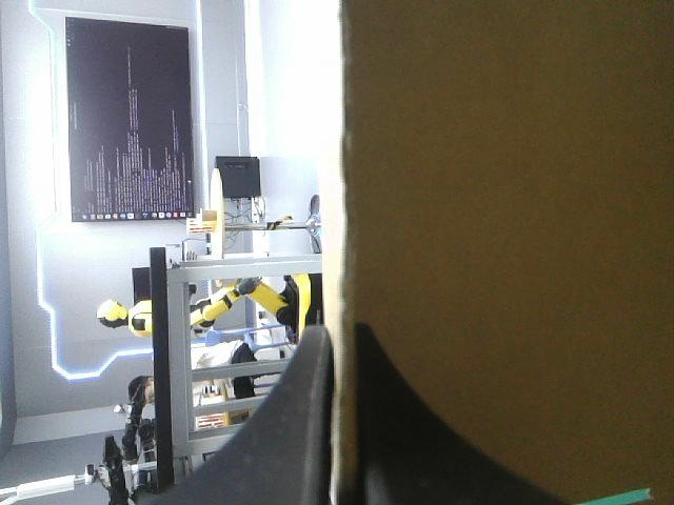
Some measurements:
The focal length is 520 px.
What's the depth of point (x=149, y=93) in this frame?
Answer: 4.83 metres from the camera.
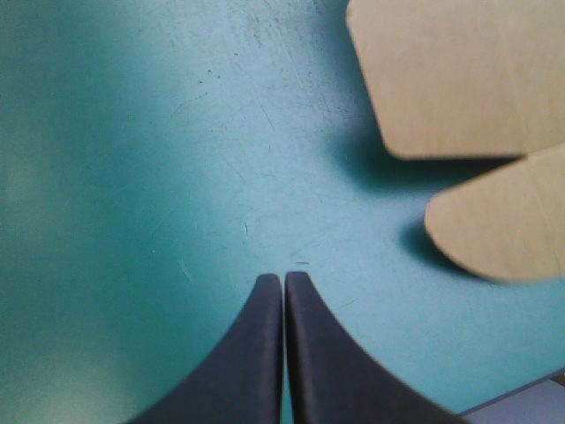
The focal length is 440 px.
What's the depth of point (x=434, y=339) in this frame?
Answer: 0.31 metres from the camera.
